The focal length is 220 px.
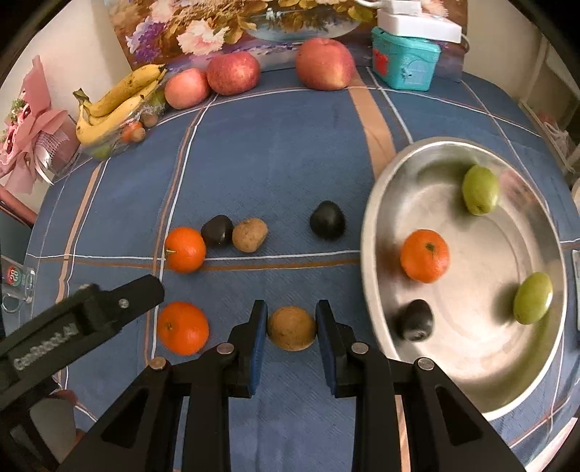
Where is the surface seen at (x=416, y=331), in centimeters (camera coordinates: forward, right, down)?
(11.5, 7.9, 5.1)

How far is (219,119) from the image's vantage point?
23.4cm

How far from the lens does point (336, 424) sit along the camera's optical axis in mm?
117

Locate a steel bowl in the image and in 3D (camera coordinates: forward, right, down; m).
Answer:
(368, 225), at (0.130, 0.049, -0.014)

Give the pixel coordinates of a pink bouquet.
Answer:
(29,120)

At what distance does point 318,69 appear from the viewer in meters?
0.197

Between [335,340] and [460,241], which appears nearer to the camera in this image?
[335,340]

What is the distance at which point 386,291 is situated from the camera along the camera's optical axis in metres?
0.133

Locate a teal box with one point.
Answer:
(404,64)

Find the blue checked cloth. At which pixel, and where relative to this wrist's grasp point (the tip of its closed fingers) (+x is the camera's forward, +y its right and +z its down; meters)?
(276, 153), offset (0.068, -0.014, -0.128)

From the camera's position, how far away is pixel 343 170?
17.9 centimetres

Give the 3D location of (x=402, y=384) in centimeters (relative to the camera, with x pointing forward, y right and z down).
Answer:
(6.3, 4.2, 5.0)

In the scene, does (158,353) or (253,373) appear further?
(158,353)

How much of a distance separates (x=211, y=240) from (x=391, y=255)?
134 mm

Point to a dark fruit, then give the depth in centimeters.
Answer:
(417, 320), 11.6 centimeters

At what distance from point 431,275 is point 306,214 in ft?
0.340

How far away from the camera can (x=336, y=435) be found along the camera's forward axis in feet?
0.373

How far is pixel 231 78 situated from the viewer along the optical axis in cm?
22.7

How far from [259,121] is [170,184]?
0.402 ft

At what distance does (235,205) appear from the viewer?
0.187 meters

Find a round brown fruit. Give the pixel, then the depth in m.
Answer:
(292, 329), 0.107 m

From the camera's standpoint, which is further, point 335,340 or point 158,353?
point 158,353

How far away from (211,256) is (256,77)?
254 millimetres
